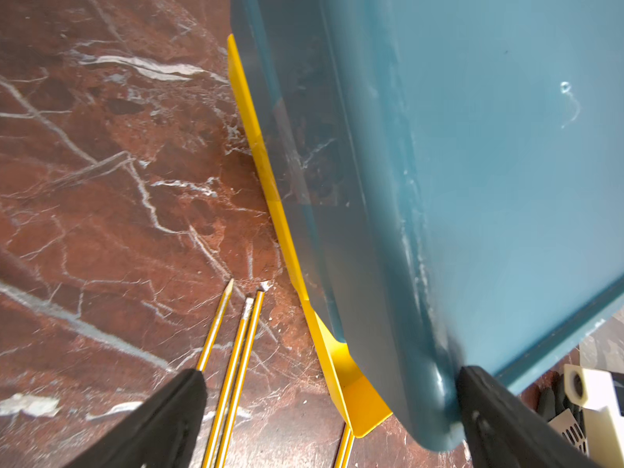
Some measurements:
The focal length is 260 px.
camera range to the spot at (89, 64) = 9.7 in
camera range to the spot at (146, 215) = 9.8 in
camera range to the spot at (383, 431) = 12.4 in
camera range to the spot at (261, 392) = 10.5 in
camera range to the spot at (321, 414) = 11.3 in
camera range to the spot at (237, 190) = 11.2 in
